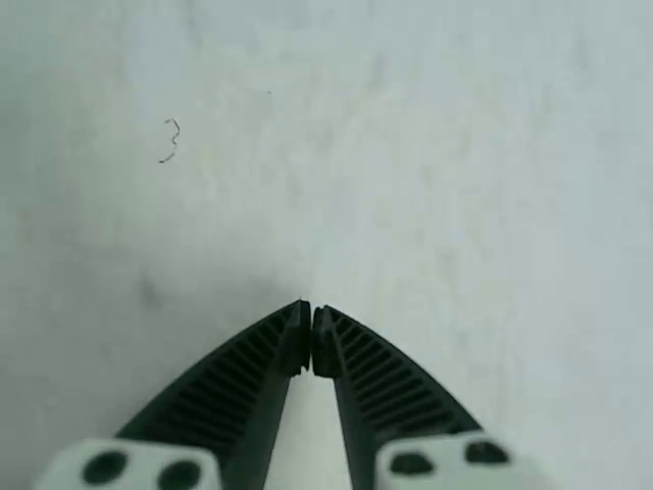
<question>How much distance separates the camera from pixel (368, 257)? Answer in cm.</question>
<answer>Around 16.6cm.</answer>
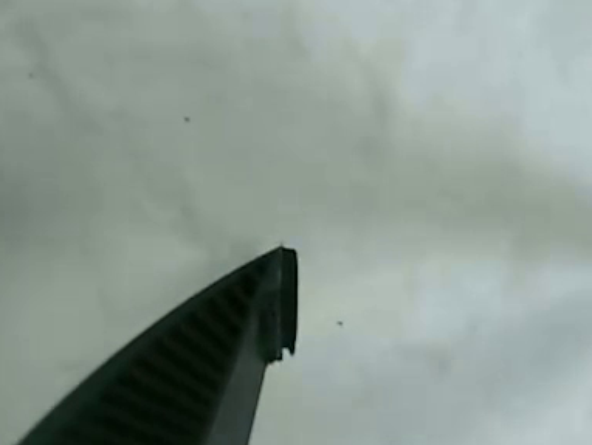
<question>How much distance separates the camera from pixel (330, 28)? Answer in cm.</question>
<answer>Around 12.0cm.</answer>
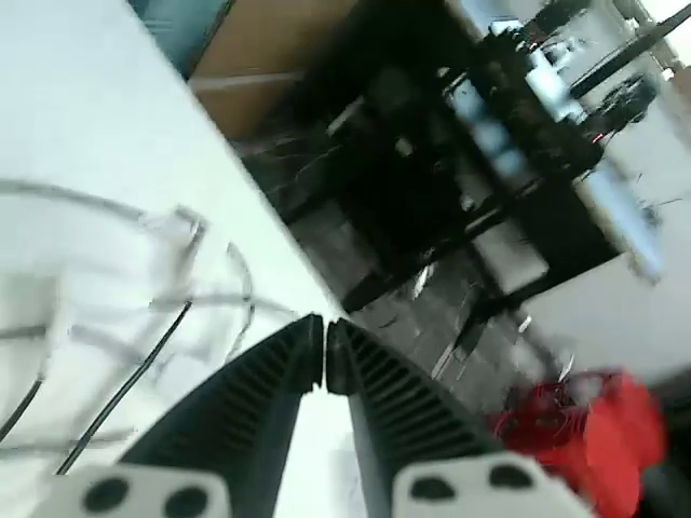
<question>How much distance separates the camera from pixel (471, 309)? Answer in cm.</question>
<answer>Around 202.4cm.</answer>
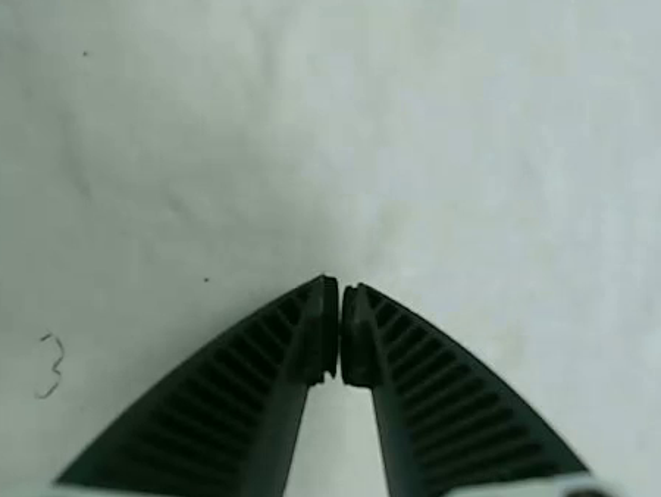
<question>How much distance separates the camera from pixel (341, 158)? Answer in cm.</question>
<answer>Around 14.8cm.</answer>
